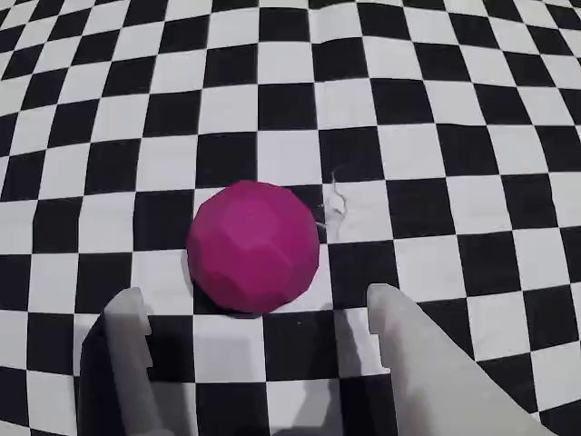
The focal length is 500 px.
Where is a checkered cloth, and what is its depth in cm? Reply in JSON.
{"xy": [437, 108], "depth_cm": 16.9}
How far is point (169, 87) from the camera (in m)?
0.17
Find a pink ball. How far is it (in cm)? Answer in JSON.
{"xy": [252, 240], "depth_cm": 11.3}
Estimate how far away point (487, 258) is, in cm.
14.9
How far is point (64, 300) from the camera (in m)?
0.14
